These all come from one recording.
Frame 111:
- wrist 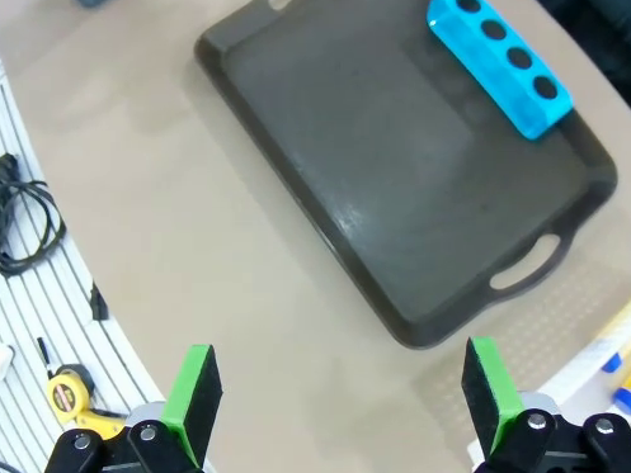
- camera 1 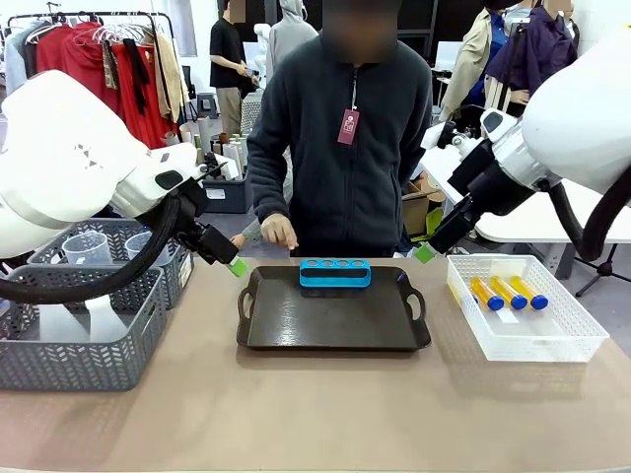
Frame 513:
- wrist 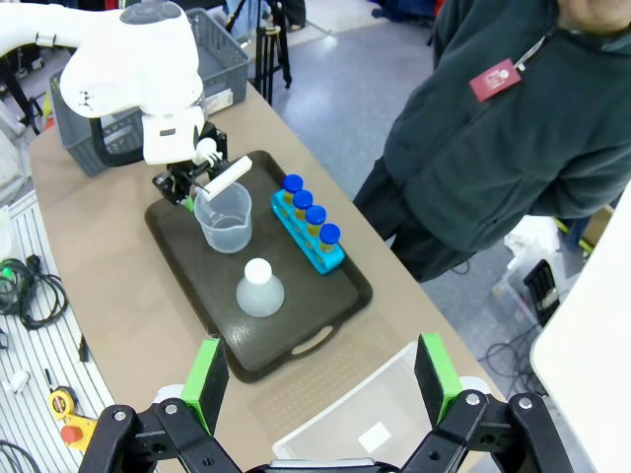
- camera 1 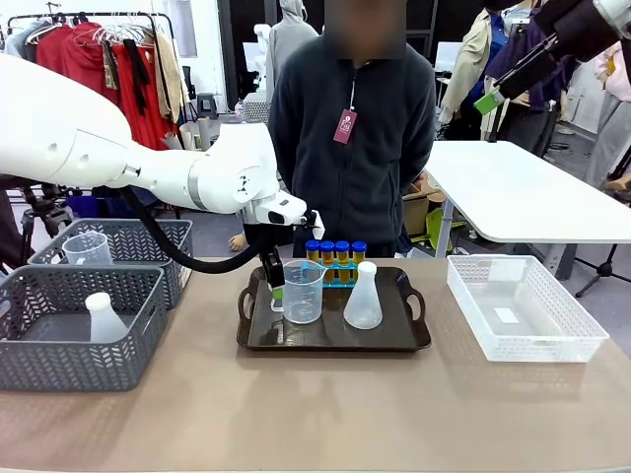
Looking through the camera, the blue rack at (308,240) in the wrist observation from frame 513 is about 630 millimeters away.
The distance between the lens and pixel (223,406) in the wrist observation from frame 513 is 553 millimeters.
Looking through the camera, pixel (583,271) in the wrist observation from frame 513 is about 755 millimeters away.
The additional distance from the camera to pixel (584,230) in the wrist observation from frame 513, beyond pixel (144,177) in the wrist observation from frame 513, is 1057 millimeters.
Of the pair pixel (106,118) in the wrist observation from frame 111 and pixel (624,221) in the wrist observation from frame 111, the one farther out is pixel (106,118) in the wrist observation from frame 111.
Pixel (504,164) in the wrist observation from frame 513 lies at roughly 522 millimeters from the camera.
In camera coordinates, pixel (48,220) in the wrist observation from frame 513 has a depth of 638 millimeters.
